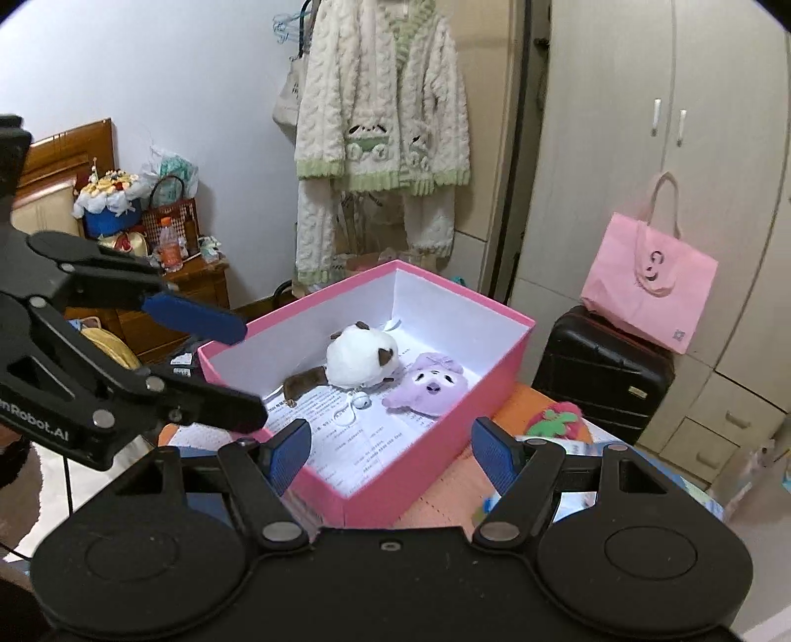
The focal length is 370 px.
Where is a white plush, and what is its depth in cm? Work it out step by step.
Location: (352, 355)
Edges: (327, 357), (397, 357)
Size in pixels = 397 - 327 = 70 px
Physical size ≈ 7.9 cm
Distance from the camera = focal length × physical size / size in pixels = 370 × 7.9 / 70 = 41.8 cm
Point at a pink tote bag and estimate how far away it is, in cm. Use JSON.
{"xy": [649, 284], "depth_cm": 72.1}
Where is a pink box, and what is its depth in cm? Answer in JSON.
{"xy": [454, 319], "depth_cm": 45.4}
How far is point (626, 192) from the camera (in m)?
0.756
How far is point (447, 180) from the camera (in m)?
1.039
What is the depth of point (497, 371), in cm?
33.0
